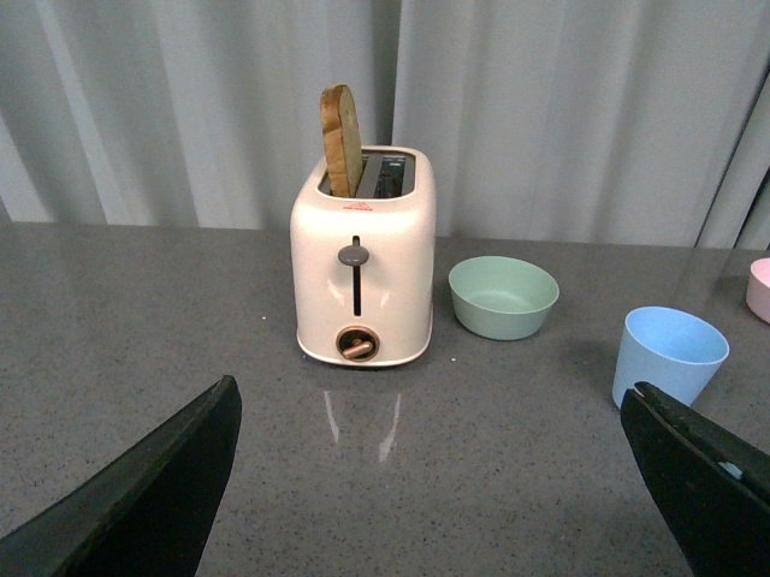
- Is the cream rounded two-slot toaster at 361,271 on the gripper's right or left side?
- left
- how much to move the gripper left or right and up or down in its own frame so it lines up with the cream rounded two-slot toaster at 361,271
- left: 2.7 centimetres; down: 10.8 centimetres
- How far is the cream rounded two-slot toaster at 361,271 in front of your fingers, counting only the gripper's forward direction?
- around 27.0 centimetres
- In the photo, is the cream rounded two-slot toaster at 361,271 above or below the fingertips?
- above
